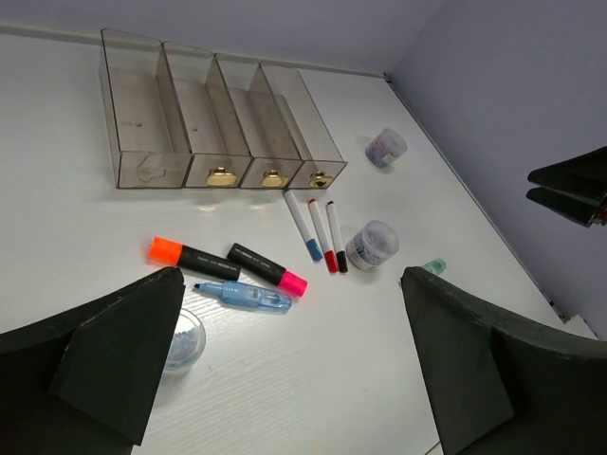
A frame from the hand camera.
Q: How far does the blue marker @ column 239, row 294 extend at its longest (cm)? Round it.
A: 12 cm.
